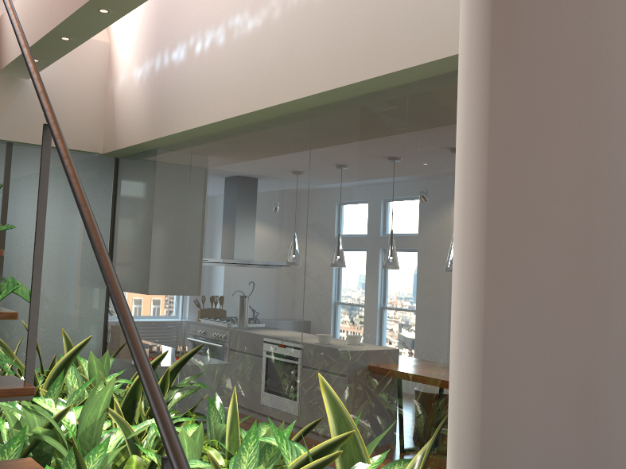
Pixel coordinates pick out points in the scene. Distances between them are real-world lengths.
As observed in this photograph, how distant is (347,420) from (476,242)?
116 centimetres

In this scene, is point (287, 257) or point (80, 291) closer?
point (287, 257)

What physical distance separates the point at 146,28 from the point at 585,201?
394 cm

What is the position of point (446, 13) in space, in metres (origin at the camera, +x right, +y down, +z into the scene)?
(0.47, -0.78, 2.49)

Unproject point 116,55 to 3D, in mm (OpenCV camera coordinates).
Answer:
(-1406, -1284, 4976)

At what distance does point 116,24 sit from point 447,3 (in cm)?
324

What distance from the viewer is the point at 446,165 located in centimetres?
264

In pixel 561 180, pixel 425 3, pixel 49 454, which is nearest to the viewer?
pixel 561 180

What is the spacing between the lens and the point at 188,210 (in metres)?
4.25

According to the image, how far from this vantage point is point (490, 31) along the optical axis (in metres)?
1.29

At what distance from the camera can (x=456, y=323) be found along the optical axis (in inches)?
52.5

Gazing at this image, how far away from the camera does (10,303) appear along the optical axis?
187 inches

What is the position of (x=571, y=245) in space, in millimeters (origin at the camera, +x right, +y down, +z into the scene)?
(436, 18, 1205)

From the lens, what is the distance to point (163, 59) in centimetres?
434

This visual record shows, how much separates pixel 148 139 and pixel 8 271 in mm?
1366

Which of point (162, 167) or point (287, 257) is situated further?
point (162, 167)

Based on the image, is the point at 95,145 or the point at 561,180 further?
the point at 95,145

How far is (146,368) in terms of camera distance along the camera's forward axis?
1242mm

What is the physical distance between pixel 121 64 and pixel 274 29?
1.93 metres

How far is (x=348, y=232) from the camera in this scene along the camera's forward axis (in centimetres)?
306

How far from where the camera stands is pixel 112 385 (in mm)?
2704

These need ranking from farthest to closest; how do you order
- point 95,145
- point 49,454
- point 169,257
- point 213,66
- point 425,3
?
point 95,145 → point 169,257 → point 213,66 → point 49,454 → point 425,3

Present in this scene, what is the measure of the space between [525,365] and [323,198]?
2.07 m
